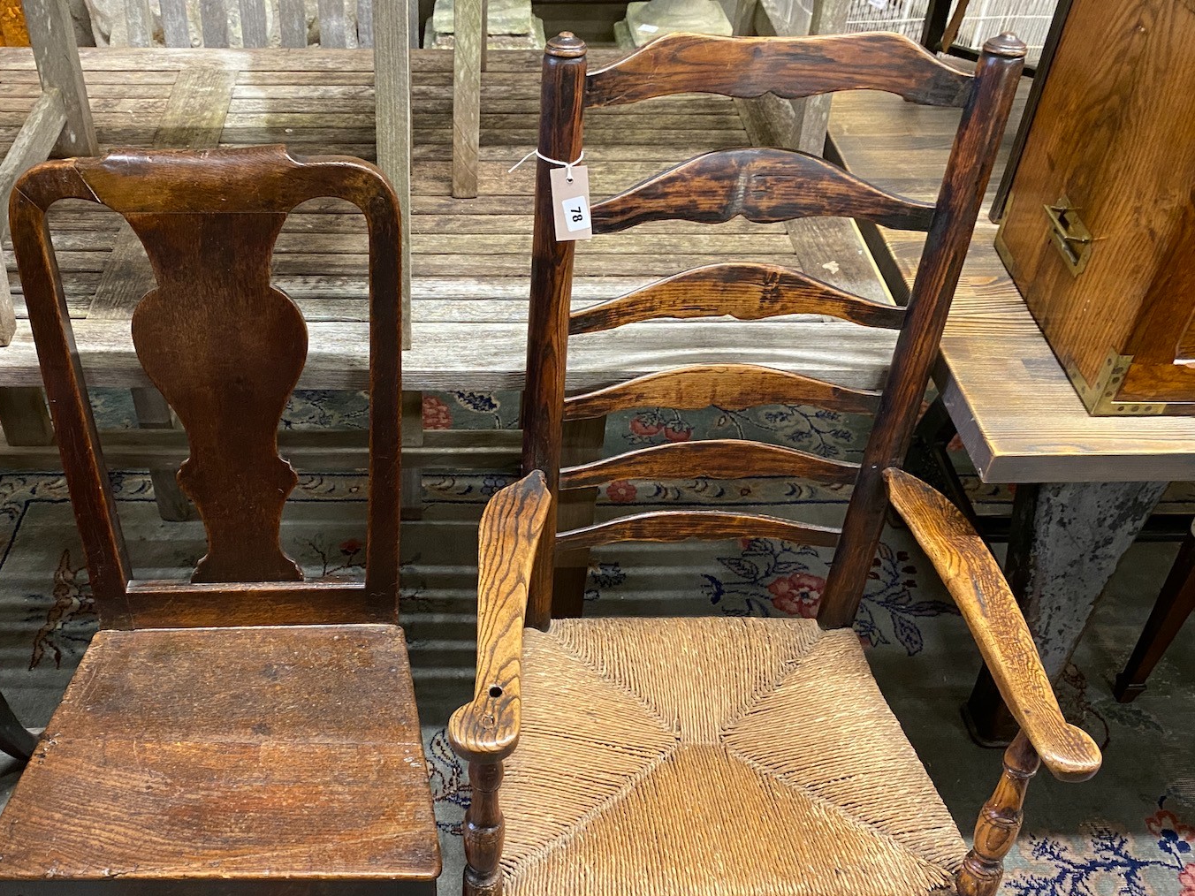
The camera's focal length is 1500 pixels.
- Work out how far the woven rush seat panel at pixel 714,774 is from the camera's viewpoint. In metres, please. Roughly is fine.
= 1.7
